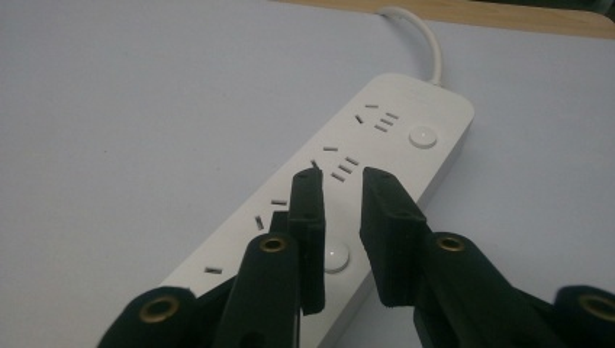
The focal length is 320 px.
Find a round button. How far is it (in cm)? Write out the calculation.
Location: (335, 250)
Edge pixels: (337, 241), (337, 271)
Span in the image = 271 − 241 = 30 px
True span ≈ 1.3 cm
Distance from the camera = focal length × true span ÷ span in the image = 320 × 1.3 ÷ 30 = 13.9 cm
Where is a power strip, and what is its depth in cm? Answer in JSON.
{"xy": [396, 132], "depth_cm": 17.6}
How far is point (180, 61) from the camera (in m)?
0.295
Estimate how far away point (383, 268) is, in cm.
7.6
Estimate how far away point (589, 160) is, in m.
0.193
